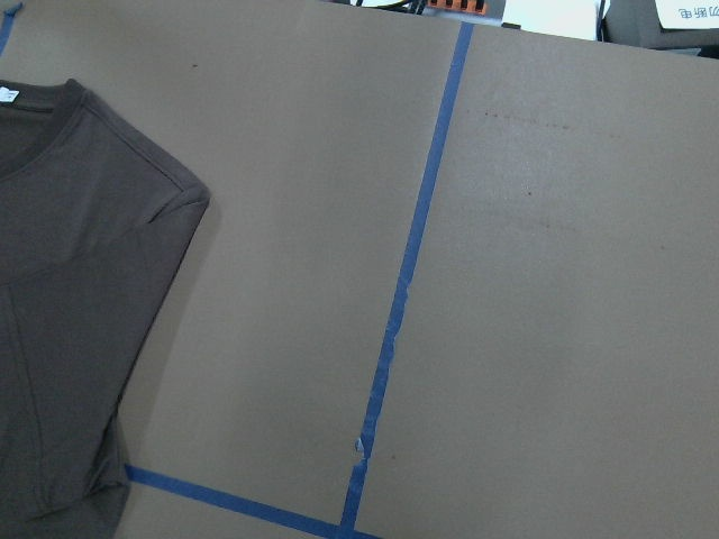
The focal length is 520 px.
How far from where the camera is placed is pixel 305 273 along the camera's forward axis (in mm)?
393

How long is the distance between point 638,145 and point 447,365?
0.22 m

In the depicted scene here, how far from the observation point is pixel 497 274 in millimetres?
380

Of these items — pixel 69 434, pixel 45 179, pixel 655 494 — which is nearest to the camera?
pixel 655 494

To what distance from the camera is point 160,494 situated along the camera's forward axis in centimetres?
36.7

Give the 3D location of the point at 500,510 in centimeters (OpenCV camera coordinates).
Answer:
(9.3, 16.2, 34.5)

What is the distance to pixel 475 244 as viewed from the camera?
0.39m

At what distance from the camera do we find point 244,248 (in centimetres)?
40.2

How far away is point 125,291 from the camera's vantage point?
40.2 cm

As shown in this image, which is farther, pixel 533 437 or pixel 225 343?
pixel 225 343

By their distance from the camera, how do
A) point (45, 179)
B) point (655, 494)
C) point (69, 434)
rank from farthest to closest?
point (45, 179)
point (69, 434)
point (655, 494)

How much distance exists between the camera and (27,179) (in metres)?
0.43

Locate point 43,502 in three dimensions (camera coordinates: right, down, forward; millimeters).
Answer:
(-228, 168, 370)

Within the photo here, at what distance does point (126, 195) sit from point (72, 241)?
5.6cm

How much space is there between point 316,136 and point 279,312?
0.14 m

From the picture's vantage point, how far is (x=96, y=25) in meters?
0.46

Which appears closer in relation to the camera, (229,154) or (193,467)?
(193,467)

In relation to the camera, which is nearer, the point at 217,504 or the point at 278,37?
the point at 217,504

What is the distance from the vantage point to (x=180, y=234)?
40.8cm

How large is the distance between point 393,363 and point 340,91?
222 millimetres

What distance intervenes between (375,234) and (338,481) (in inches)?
7.04

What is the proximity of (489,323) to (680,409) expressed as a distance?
137 mm

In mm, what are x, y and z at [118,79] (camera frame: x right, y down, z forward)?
(-208, -162, 445)
